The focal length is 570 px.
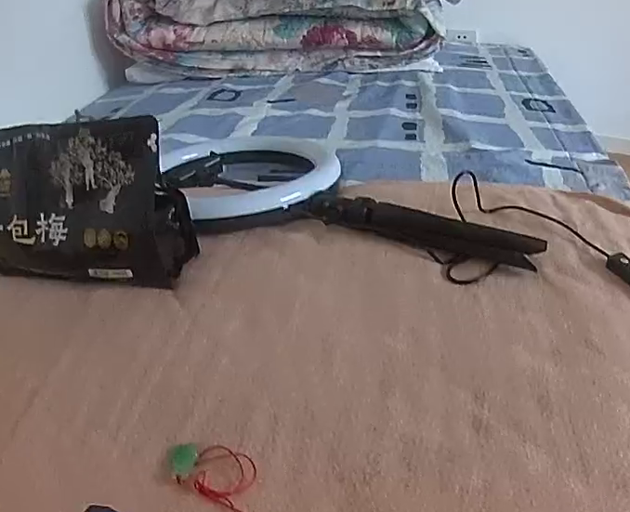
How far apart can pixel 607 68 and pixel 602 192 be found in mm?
1096

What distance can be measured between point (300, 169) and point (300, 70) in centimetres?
56.7

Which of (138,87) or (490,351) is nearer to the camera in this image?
(490,351)

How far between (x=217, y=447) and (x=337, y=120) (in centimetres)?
67.2

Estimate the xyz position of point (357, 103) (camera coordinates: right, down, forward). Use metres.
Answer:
(0.071, -0.271, 0.987)

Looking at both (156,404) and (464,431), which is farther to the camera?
(156,404)

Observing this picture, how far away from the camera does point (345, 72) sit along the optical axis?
3.847 feet

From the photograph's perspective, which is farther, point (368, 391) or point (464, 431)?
point (368, 391)

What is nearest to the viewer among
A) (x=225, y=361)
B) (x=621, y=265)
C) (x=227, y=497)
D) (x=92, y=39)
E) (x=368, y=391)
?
(x=227, y=497)

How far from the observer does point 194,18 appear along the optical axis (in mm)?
1150

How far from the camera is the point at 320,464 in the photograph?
32.4 centimetres

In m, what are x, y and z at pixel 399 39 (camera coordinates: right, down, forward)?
(0.167, -0.458, 1.133)

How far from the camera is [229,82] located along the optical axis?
3.832 feet

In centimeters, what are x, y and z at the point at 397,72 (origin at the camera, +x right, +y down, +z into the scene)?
(16.5, -38.8, 115.3)

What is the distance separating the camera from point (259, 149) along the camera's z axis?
2.457 feet

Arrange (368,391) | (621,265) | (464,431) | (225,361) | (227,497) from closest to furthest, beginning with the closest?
(227,497), (464,431), (368,391), (225,361), (621,265)

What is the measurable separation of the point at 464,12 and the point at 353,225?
1227 mm

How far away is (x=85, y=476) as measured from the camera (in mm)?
323

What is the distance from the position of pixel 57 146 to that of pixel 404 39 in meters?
0.846

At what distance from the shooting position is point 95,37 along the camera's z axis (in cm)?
119.4

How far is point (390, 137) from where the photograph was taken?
32.50 inches

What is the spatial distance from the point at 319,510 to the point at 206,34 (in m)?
1.095

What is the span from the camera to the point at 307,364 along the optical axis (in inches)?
15.77
